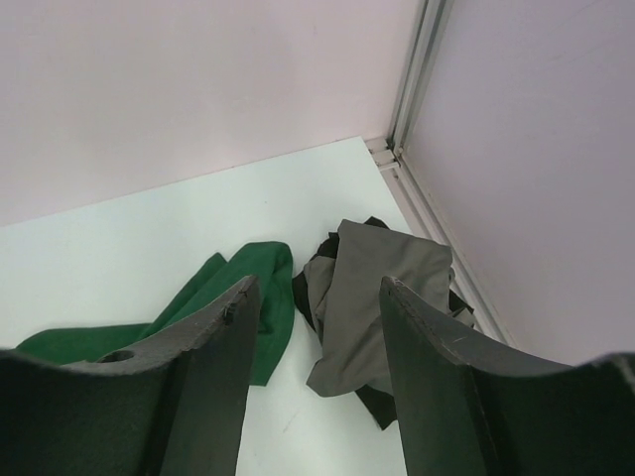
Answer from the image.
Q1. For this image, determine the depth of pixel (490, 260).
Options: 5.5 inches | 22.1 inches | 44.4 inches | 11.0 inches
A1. 22.1 inches

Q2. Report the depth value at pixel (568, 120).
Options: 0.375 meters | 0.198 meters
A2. 0.375 meters

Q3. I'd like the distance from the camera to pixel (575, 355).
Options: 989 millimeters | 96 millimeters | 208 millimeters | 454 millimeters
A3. 454 millimeters

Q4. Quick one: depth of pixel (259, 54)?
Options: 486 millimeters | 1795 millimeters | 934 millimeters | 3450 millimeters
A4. 486 millimeters

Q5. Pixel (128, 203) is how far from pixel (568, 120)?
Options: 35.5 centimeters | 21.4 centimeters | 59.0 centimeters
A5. 59.0 centimeters

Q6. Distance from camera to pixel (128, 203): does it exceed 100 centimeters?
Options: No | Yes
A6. No

